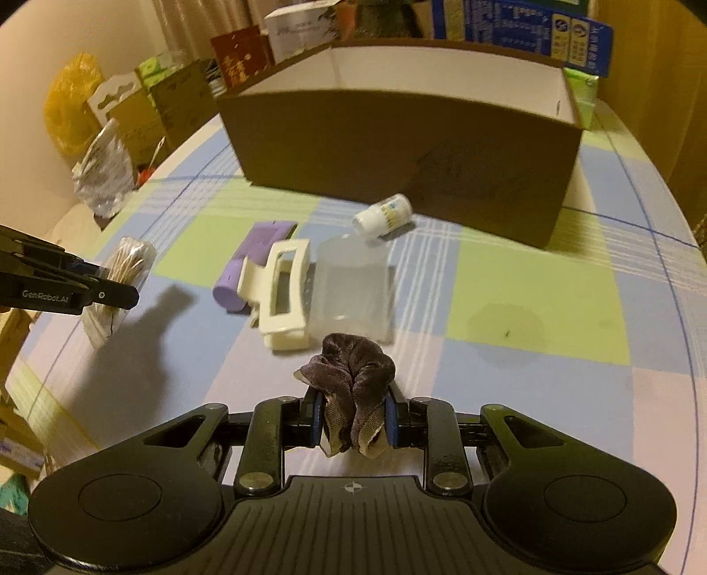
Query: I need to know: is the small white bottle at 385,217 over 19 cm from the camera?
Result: Yep
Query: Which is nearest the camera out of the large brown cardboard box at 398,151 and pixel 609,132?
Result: The large brown cardboard box at 398,151
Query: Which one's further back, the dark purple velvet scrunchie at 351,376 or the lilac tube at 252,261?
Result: The lilac tube
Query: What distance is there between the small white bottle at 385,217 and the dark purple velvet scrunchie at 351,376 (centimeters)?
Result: 17.1 cm
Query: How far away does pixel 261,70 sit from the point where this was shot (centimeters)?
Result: 49.4 cm
